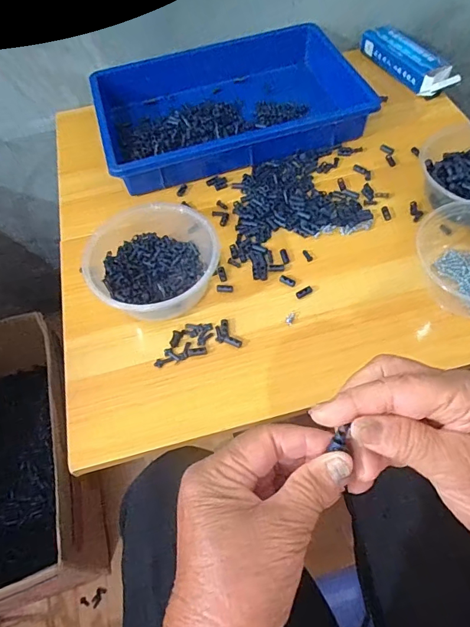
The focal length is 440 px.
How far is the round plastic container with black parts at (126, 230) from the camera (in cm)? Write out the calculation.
Edge pixels: (81, 261), (219, 261)
Real size ≈ 15.6 cm
Size in pixels = 219 − 81 = 138 px
Distance from the camera = focal length × real size / size in pixels = 440 × 15.6 / 138 = 49.7 cm
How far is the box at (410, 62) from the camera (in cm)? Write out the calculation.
Edge pixels: (366, 30), (445, 89)
Real size ≈ 15.6 cm
Size in pixels = √((445 − 366)² + (89 − 30)²) = 99 px
Distance from the camera = focal length × real size / size in pixels = 440 × 15.6 / 99 = 69.3 cm
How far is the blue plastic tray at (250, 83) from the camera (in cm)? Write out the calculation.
Edge pixels: (103, 150), (373, 90)
Real size ≈ 41.2 cm
Size in pixels = √((373 − 103)² + (150 − 90)²) = 277 px
Distance from the camera = focal length × real size / size in pixels = 440 × 41.2 / 277 = 65.4 cm
